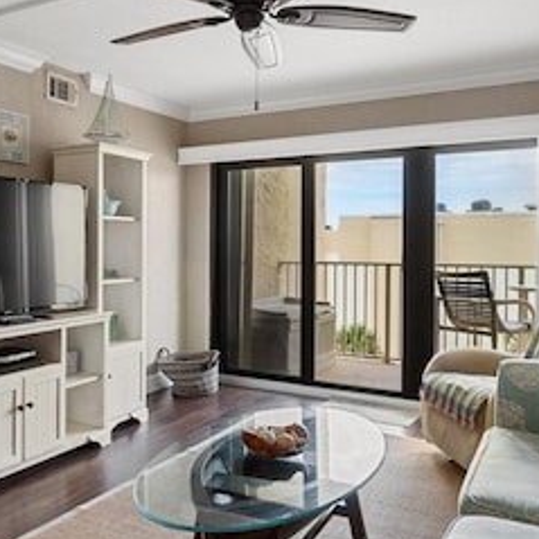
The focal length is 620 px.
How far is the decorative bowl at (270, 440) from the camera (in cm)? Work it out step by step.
Edge pixels: (242, 441), (308, 437)
Actual size ≈ 24.2 cm
Size in the image = √((308 - 242)² + (441 - 437)²) = 66 px
Depth = focal length · actual size / size in the image = 620 · 24.2 / 66 = 227.3 cm
